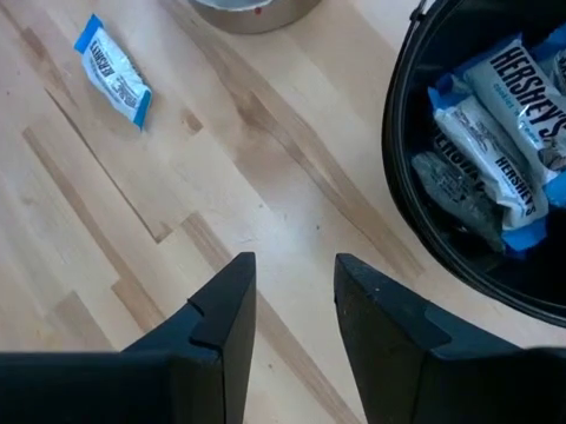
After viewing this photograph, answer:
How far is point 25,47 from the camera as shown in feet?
1.04

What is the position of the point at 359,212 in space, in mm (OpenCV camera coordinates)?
(51, 0, 263)

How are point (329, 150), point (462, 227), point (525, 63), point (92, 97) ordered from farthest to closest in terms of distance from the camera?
point (92, 97)
point (329, 150)
point (462, 227)
point (525, 63)

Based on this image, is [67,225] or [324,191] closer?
[324,191]

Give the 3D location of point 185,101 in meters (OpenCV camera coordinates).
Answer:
(-0.074, -0.083, 0.287)

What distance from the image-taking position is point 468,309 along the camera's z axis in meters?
0.25

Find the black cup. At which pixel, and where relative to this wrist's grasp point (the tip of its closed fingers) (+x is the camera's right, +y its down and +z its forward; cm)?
[397, 153], offset (3.7, -4.0, 3.6)

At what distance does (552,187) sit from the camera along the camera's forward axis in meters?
0.17

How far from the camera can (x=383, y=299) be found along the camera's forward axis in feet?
0.25

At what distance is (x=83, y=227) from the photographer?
0.31m

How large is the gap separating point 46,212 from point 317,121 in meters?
0.24

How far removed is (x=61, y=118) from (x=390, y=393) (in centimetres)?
33.4

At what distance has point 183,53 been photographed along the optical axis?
0.28 m

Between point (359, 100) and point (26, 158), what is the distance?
0.919 ft

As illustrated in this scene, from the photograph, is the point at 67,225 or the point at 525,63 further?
the point at 67,225

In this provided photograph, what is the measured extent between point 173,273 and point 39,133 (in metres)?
0.17

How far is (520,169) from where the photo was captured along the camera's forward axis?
19.1cm

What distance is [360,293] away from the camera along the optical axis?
8.3 cm
